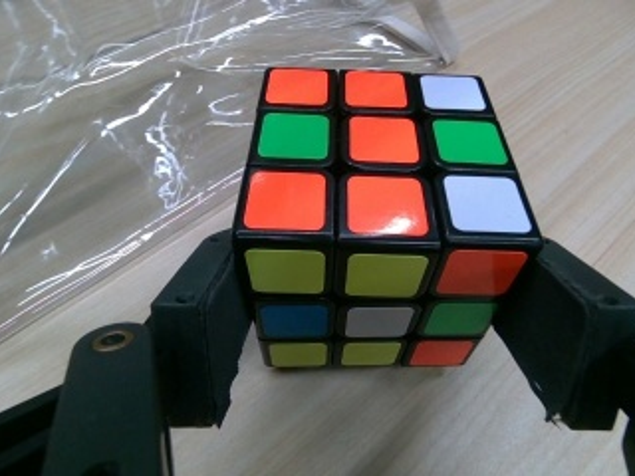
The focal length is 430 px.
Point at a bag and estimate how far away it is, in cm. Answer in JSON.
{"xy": [66, 149], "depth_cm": 16.2}
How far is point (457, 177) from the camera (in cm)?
8.0
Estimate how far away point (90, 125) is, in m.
0.17
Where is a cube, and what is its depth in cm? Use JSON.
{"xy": [383, 199], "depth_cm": 7.7}
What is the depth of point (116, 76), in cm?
18.6
